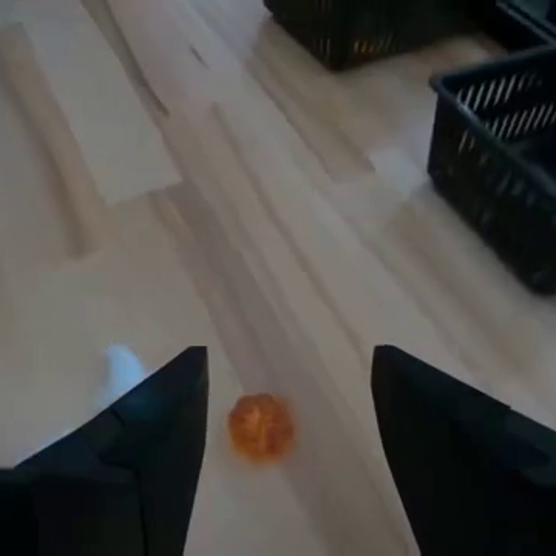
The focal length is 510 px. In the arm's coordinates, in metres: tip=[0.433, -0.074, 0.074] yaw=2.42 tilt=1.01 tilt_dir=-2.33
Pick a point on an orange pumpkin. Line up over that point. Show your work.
Orange pumpkin: pixel (261, 428)
Where the gripper would land: (258, 475)
Gap right in the picture ≈ 0.001 m
Gap up in the picture ≈ 0.016 m
Picture right, in the arm's axes = (cos(yaw), sin(yaw)) = (cos(2.42), sin(2.42)) = (-0.751, 0.661)
Picture up, in the arm's axes = (-sin(yaw), cos(yaw)) = (-0.661, -0.751)
Move = gap right · picture right + gap up · picture up = 0.001 · (-0.751, 0.661) + 0.016 · (-0.661, -0.751) = (-0.011, -0.011) m
Goal = tip + move = (0.433, -0.074) + (-0.011, -0.011) = (0.422, -0.085) m
Distance to move = √((-0.011)² + (-0.011)²) = 0.016 m
Lined up before moving (within 0.02 m)? 0.016 < 0.02, so yes
